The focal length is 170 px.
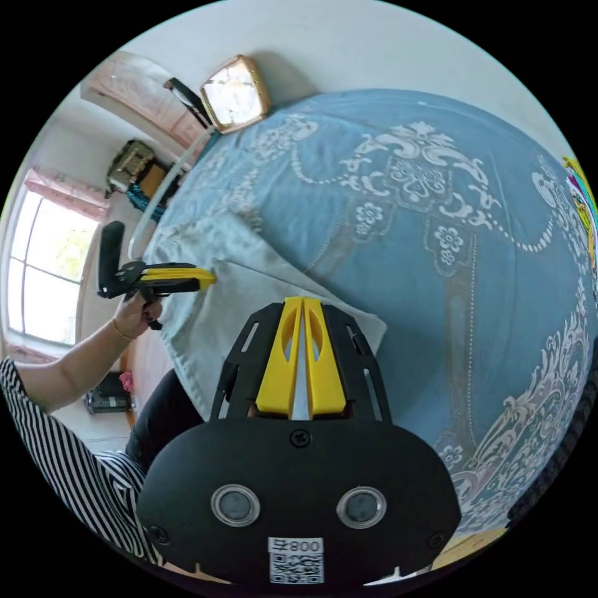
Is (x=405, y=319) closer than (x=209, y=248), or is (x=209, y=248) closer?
(x=405, y=319)

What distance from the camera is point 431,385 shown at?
0.14 meters

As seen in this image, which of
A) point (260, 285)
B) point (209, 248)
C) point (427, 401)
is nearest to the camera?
point (427, 401)

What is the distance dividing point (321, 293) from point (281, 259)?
0.258 feet

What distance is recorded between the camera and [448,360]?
0.439 ft

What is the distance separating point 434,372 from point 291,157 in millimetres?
449

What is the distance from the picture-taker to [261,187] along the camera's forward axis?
1.045 feet

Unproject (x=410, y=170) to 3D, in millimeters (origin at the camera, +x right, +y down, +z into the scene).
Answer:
(165, -202, 185)

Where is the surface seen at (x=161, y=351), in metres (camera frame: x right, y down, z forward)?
(-1.431, 0.469, 1.418)

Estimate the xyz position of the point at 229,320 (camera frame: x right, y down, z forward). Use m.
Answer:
(-0.106, 0.022, 0.246)

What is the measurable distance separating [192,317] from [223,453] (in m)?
0.32

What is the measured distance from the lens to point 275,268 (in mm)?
232

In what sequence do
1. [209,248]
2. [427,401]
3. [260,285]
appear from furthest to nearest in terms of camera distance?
1. [209,248]
2. [260,285]
3. [427,401]

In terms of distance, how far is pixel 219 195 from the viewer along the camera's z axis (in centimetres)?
39.5

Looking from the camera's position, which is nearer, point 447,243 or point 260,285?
point 447,243

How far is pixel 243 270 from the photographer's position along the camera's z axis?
25.1 centimetres

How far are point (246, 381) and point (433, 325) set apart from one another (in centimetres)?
17.9

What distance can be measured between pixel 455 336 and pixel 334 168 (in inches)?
12.01

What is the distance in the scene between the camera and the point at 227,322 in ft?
0.81

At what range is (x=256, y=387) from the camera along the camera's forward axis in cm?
6.5

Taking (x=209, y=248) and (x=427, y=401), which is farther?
(x=209, y=248)

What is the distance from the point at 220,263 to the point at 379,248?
244mm

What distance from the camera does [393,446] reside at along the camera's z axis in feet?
0.13
